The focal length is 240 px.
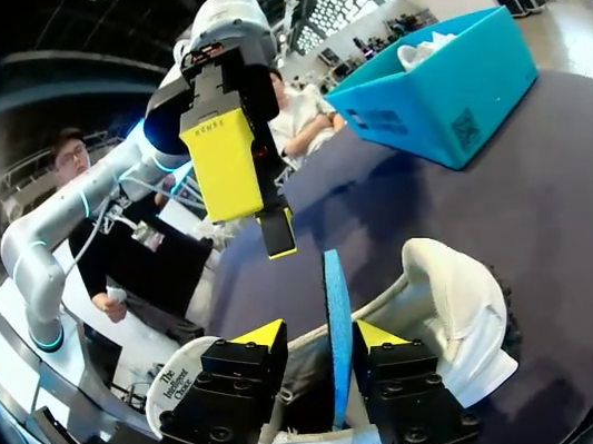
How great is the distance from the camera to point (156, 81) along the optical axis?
485.3cm

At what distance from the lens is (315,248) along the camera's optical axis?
399 millimetres

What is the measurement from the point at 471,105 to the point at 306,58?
25.124 feet

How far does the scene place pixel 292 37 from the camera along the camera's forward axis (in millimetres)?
5751

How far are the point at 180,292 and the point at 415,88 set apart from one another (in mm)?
953

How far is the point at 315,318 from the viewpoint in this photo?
286 mm

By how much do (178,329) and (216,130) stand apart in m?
3.24

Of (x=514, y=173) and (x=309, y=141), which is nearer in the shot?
(x=514, y=173)

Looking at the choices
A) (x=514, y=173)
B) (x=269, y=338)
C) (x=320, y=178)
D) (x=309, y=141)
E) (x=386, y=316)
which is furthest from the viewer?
(x=309, y=141)

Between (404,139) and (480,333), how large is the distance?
33.3cm

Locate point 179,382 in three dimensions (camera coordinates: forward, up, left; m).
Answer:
(0.091, -0.082, 0.065)

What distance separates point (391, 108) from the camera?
0.909 feet

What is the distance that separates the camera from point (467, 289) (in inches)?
2.56

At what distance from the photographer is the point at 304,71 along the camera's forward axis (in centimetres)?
621.2

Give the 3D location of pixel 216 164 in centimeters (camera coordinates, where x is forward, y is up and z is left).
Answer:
(8.3, 2.2, 3.0)

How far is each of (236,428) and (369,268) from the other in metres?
0.25

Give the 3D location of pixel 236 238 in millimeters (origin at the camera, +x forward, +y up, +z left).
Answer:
(886, -62, 233)

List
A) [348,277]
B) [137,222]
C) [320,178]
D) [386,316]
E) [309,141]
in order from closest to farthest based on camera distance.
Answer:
[386,316] < [348,277] < [320,178] < [137,222] < [309,141]

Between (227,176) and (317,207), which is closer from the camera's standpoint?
(227,176)

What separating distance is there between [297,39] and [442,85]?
792.6 cm

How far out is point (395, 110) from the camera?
0.27 m

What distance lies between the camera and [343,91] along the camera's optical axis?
1.232 ft
